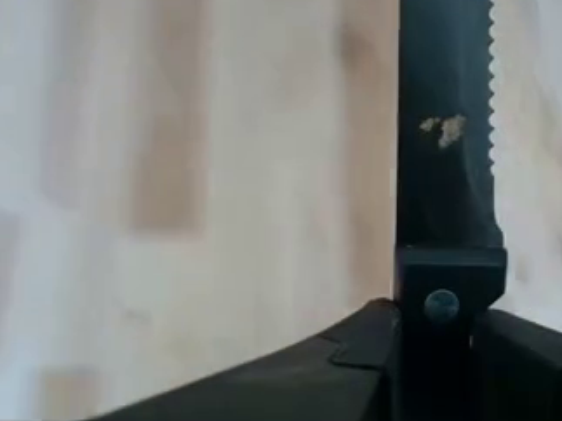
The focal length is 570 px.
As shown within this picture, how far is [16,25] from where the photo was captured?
17.17 inches

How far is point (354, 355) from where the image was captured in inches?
2.53

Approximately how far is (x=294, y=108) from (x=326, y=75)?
0.097 feet

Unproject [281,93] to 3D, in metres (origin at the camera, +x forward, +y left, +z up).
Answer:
(0.363, -0.001, 0.073)

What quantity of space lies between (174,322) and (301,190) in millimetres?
103

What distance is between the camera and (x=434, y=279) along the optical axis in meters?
0.092

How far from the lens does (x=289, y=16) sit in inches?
15.10

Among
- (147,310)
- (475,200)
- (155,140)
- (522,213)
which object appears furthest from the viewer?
(155,140)

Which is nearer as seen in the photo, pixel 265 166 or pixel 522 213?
pixel 522 213

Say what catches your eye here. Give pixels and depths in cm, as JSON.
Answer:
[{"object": "serrated knife", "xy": [441, 112], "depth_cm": 9.6}]

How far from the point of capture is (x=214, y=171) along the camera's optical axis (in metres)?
0.353

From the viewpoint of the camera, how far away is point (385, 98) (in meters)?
0.343

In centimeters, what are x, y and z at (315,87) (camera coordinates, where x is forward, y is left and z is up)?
(35.8, -2.3, 7.6)

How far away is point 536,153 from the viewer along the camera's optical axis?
30.6 centimetres

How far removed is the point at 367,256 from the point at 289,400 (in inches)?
10.50

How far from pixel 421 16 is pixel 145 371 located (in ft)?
0.883

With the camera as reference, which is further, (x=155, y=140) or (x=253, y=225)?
(x=155, y=140)

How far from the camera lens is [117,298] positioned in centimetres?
33.7
